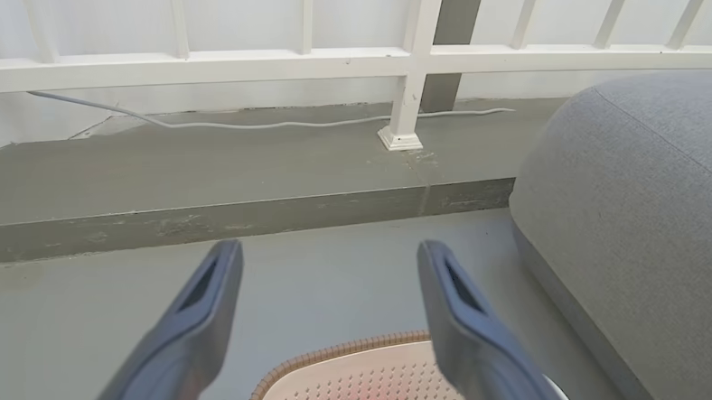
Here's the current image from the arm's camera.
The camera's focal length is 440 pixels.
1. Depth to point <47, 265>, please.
Approximately 642 millimeters
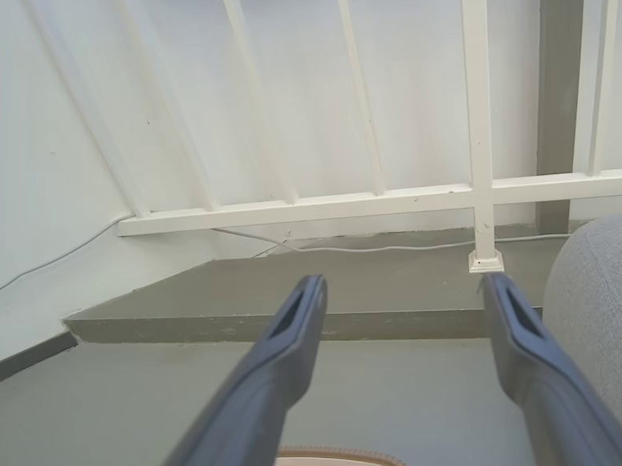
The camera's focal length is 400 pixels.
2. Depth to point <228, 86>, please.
Approximately 1038 millimeters
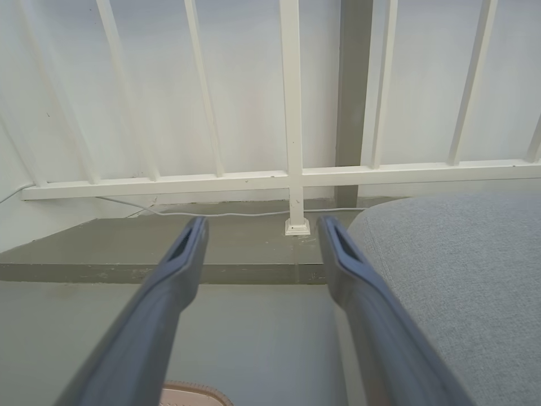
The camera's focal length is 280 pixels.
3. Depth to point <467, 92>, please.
Approximately 623 millimeters
